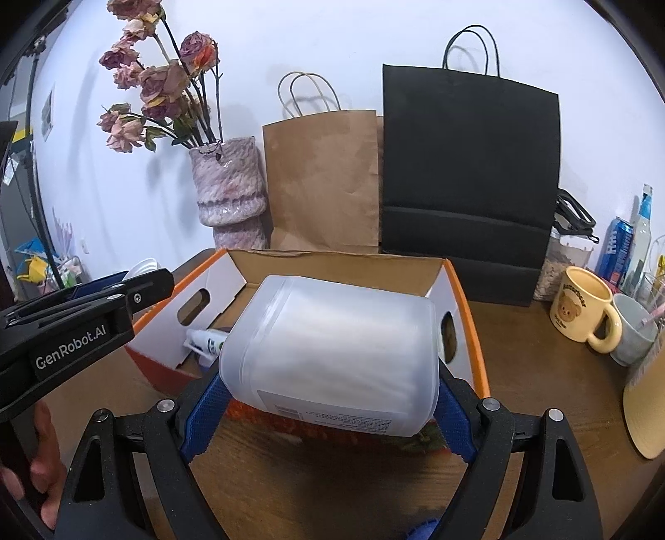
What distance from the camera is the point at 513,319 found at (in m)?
0.290

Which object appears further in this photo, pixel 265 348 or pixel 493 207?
pixel 493 207

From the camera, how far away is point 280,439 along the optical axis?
187 mm

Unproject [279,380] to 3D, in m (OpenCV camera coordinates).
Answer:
(-0.017, 0.035, 0.084)

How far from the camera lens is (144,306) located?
11.5cm

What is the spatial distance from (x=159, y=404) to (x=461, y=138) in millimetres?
360

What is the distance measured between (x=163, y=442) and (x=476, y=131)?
373 mm

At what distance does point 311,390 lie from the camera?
0.082m

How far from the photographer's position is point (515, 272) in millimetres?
296

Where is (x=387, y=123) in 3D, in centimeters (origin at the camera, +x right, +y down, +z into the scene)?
(7.3, -19.8, 26.9)

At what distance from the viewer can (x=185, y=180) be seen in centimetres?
52.7

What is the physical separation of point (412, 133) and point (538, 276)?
0.894 ft

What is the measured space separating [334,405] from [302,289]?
0.169 feet

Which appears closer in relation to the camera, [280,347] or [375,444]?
[280,347]

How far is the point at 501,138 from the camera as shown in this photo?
226 mm

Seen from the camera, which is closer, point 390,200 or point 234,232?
point 390,200

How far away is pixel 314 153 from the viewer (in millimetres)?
362
